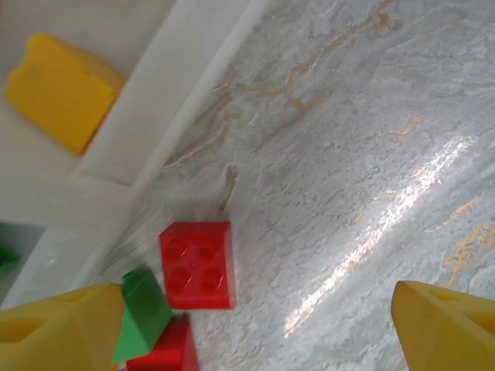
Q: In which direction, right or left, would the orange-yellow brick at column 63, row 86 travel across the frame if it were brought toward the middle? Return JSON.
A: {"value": "right"}
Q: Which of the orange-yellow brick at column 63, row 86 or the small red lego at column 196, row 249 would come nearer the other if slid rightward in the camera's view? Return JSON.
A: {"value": "the orange-yellow brick"}
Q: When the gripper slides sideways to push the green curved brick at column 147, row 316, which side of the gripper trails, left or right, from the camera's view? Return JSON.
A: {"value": "right"}
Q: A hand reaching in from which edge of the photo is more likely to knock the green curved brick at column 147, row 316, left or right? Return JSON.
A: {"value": "left"}
